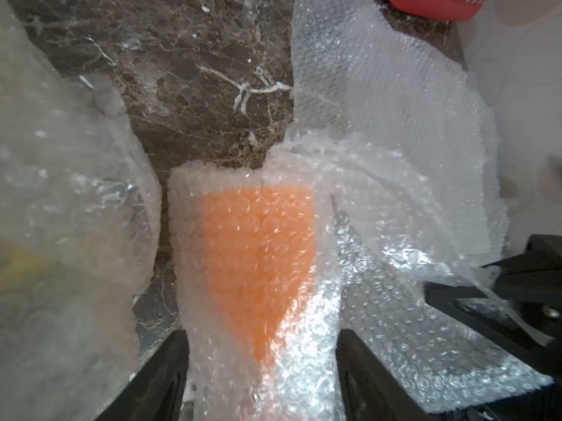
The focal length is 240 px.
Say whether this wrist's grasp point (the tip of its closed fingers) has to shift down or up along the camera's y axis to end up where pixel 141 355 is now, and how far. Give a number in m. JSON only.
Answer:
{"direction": "down", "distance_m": 0.046}

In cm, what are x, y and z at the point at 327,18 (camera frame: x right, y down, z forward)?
(5.3, -21.0, 28.1)

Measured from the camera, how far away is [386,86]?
0.337 m

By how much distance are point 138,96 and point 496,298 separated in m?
0.296

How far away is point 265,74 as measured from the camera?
245 mm

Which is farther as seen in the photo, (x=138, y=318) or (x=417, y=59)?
(x=417, y=59)

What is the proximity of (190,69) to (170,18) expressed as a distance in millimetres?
44

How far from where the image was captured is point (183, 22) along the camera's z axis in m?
0.204

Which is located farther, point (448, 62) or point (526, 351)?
point (448, 62)

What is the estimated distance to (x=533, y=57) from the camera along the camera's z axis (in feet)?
1.600

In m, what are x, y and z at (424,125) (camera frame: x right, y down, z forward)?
(0.214, -0.120, 0.375)

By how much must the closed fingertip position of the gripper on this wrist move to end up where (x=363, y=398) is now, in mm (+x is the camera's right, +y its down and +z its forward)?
(34, 5, -18)

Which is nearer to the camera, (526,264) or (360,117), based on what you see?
(526,264)

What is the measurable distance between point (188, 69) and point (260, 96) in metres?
0.072

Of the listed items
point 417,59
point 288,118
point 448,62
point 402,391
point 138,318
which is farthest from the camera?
point 448,62

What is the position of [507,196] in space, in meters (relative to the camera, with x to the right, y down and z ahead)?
(0.492, -0.029, 0.560)

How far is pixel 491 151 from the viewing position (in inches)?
19.14

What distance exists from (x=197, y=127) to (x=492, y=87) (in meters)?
0.647

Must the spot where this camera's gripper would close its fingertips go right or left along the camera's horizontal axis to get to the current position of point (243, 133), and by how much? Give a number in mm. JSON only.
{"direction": "left", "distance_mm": 28}

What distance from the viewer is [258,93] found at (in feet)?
0.781

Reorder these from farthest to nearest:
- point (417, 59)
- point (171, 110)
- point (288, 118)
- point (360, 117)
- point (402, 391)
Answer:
point (417, 59), point (360, 117), point (288, 118), point (171, 110), point (402, 391)

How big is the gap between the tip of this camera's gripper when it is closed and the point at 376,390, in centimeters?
4.3

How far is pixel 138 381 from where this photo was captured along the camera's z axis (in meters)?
0.065

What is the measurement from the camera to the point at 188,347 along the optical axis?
0.307ft

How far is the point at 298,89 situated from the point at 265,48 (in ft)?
0.170

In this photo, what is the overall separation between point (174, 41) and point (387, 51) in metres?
0.283

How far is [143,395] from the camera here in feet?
0.201
